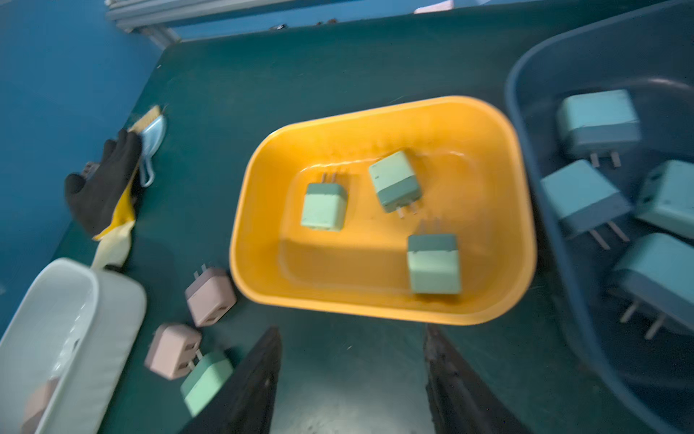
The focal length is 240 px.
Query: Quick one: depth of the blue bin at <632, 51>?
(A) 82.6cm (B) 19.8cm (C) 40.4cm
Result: B
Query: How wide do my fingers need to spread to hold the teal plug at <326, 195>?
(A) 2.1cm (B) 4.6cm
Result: B
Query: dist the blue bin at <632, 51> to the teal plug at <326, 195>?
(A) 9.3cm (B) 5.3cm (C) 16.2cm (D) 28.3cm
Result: D
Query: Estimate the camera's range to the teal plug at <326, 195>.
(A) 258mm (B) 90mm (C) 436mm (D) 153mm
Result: A
